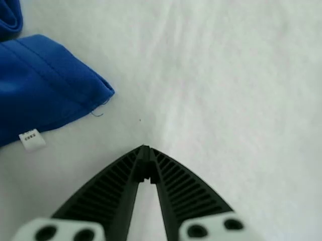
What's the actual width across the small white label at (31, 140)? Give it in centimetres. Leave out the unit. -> 1.4
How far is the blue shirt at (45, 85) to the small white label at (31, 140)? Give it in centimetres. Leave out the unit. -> 5.0
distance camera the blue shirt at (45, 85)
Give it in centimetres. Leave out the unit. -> 10.8
